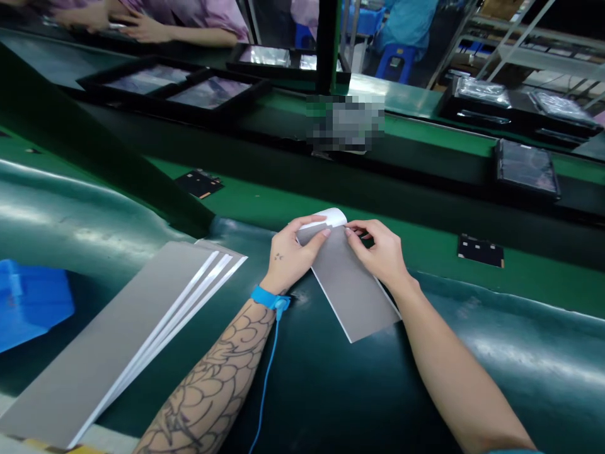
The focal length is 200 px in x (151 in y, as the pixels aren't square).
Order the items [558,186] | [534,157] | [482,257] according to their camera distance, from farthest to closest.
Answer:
[534,157] > [558,186] > [482,257]

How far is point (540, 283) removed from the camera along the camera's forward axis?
295mm

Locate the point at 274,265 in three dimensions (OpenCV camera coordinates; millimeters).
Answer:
(-37, 73, 296)

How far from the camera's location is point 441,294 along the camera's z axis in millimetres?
302

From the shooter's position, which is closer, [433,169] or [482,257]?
[482,257]

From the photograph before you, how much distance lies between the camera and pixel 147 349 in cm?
31.2

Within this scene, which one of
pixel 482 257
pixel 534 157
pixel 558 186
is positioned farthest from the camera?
pixel 534 157

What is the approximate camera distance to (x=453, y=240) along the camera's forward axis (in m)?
0.359

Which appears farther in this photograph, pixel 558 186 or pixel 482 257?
pixel 558 186

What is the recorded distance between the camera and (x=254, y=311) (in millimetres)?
271

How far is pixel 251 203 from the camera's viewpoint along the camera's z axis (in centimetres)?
43.0

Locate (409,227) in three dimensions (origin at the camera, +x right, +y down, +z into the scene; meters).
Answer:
(0.226, 0.003, 0.380)

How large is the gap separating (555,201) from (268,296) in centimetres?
74.8

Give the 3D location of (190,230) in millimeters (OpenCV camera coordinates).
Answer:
(-175, 8, 362)

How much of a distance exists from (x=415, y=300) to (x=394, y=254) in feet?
0.295

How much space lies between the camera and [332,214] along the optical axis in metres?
0.336

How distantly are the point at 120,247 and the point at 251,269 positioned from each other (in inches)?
9.03

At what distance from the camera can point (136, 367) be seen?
0.306m

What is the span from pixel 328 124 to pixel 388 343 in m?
0.687

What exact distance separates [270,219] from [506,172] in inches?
23.76

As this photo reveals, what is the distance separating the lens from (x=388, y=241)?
281 millimetres

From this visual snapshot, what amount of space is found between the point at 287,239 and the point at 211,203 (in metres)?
0.227
